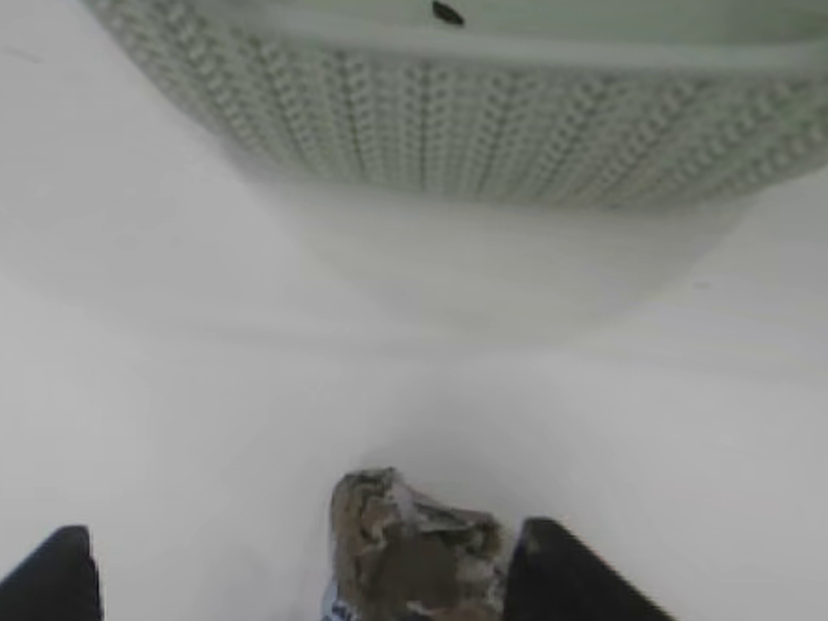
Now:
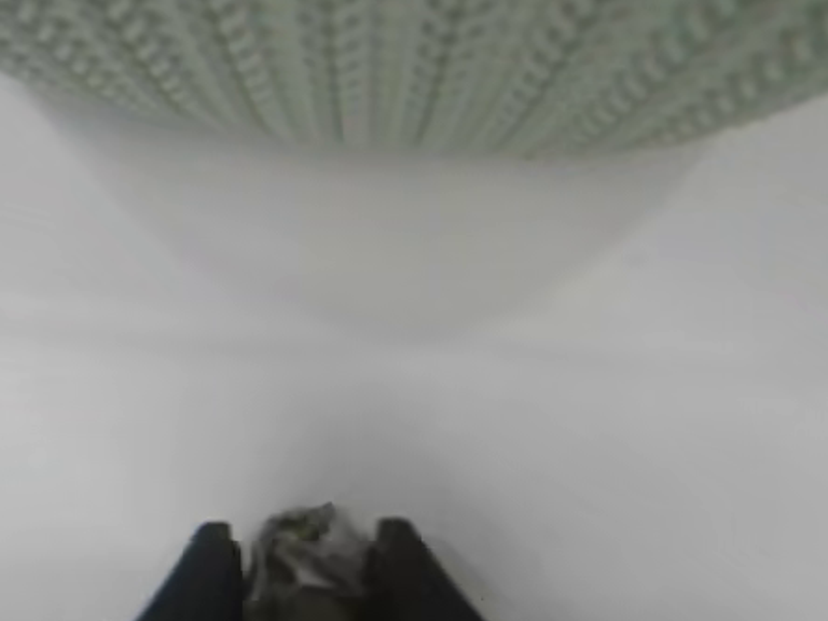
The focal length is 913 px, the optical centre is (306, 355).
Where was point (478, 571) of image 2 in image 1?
[582, 523]
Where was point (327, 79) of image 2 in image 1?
[487, 153]
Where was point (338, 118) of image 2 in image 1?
[484, 179]
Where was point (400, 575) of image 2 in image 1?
on the gripper
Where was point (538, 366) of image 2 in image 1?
[626, 367]
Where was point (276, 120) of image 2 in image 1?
[435, 180]
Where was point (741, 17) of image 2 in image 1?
[779, 116]
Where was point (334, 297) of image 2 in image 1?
[466, 314]
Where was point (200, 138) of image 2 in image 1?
[360, 194]
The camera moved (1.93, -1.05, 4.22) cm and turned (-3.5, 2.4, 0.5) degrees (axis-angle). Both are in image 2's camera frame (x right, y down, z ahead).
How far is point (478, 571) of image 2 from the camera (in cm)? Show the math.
In image 1: (582, 523)
Lens distortion: small
With the camera's turn undone = (582, 523) rotated by (3.5, -2.4, -0.5) degrees = (540, 462)
Disparity in y = 462 − 571 = -109 px
Pixels from centre = 462 − 355 = 107 px
Depth = (focal length × move down − pixels from centre × move ahead) / disparity = (913 × (-1.05) − 107 × 4.22) / (-109) = (-958.65 − 451.54) / (-109) = -1410.19 / (-109) = 12.9 cm
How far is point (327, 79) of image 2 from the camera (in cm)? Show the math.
In image 1: (487, 153)
Lens distortion: small
With the camera's turn undone = (487, 153) rotated by (3.5, -2.4, -0.5) degrees = (448, 94)
Disparity in x = 448 − 327 = 121 px
Pixels from centre = 448 − 306 = 142 px
Depth = (focal length × move right − pixels from centre × move ahead) / disparity = (913 × 1.93 − 142 × 4.22) / 121 = (1762.09 − 599.24) / 121 = 1162.85 / 121 = 9.6 cm
